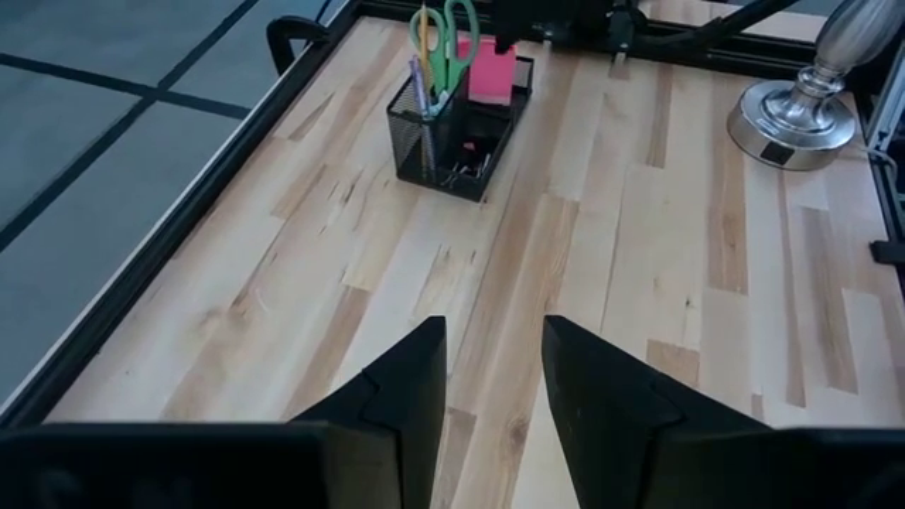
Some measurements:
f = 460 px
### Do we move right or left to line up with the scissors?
Left

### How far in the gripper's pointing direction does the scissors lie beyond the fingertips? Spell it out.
Forty-three centimetres

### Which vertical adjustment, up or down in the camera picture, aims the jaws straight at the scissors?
Up

